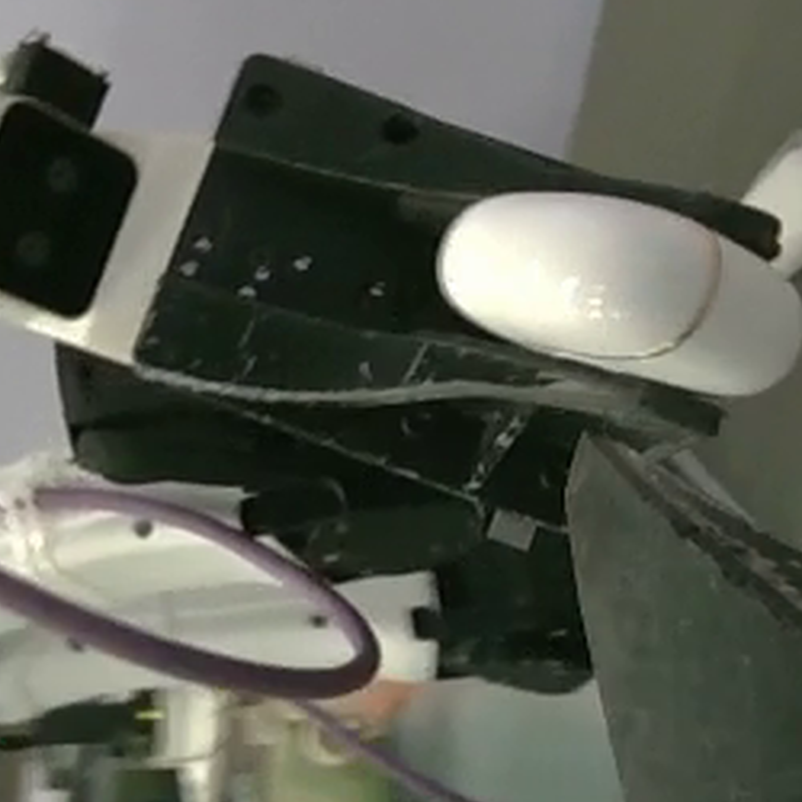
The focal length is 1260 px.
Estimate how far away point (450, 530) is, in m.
0.393
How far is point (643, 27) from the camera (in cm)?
67.6
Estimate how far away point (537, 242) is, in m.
0.184
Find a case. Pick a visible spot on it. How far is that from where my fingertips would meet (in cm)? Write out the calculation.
Where the fingertips would meet: at (224, 463), depth ≈ 14.9 cm
Case: at (617, 283), depth ≈ 17.3 cm
Forward = object depth - fingertip depth = 17.3 - 14.9 = 2.4 cm
Right of the fingertips ≈ 5.4 cm
Down from the fingertips ≈ -2.1 cm
Straight-line distance = √(forward² + right² + down²) = √(2.4² + 5.4² + (-2.1)²) = 6.3 cm
